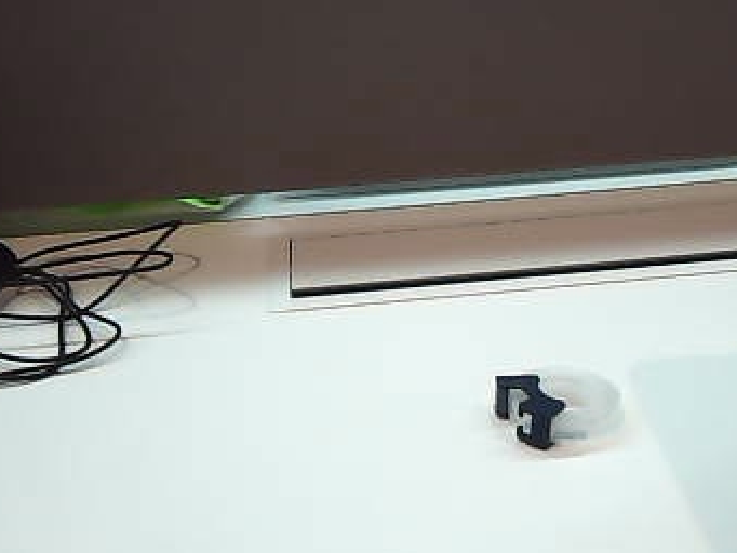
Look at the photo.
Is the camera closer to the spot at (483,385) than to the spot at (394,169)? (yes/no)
yes
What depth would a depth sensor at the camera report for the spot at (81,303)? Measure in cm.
60.5 cm
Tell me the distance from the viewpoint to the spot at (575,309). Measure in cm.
55.0 cm
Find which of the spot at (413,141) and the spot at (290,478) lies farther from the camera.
the spot at (413,141)
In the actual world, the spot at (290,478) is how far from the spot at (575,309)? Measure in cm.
21.0 cm
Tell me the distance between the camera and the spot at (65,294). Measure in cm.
61.0 cm
